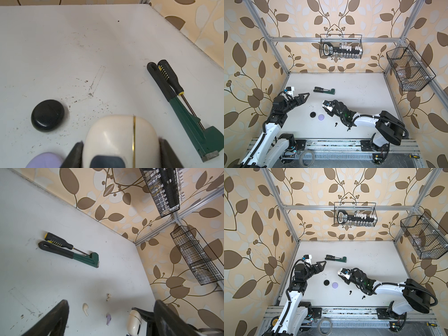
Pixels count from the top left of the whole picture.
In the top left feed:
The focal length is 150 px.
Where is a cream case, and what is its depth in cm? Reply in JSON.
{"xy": [119, 166], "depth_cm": 7.2}
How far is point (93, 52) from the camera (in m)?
0.391
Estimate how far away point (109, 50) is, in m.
0.415
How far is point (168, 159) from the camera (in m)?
0.078
